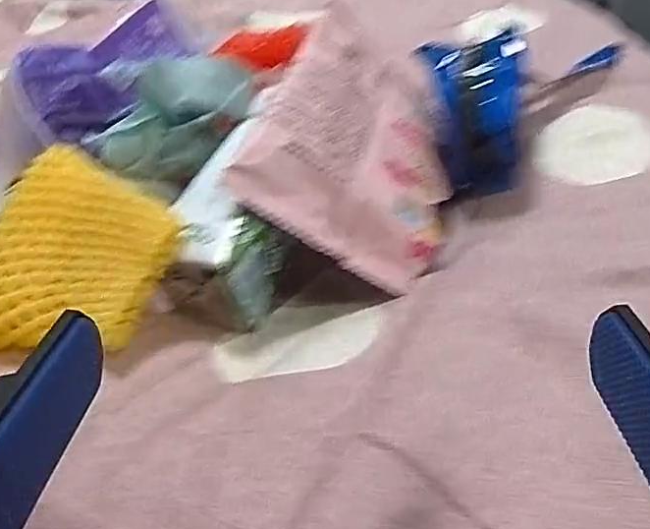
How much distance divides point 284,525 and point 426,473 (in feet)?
0.137

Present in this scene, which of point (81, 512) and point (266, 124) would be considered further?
point (266, 124)

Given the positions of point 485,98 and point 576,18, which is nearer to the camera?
point 485,98

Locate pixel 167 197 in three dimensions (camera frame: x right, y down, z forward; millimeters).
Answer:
(-73, -30, 272)

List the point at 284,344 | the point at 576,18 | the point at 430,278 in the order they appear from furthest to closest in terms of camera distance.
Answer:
the point at 576,18 > the point at 430,278 > the point at 284,344

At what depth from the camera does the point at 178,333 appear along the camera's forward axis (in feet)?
0.784

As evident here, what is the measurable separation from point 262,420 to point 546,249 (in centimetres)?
13.9

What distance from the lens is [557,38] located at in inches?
15.26

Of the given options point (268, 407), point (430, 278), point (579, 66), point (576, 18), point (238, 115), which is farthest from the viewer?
point (576, 18)

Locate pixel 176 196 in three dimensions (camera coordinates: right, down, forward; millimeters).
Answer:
(-69, -30, 273)

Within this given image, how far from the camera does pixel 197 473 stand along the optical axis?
0.555 ft

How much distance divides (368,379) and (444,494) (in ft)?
0.172

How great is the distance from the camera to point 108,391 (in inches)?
7.90

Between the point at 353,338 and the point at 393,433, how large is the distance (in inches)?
2.10

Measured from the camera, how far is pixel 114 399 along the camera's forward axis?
0.646 ft

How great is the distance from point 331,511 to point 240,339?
0.097 m

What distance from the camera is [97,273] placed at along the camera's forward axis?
21.9 cm

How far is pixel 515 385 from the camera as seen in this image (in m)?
0.188

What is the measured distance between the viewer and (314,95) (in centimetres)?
26.2

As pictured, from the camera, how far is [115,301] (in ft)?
0.697

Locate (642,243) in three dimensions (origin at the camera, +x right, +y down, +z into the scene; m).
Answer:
(0.135, -0.004, 0.233)

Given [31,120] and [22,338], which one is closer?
[22,338]

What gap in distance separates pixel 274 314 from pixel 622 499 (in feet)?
0.517
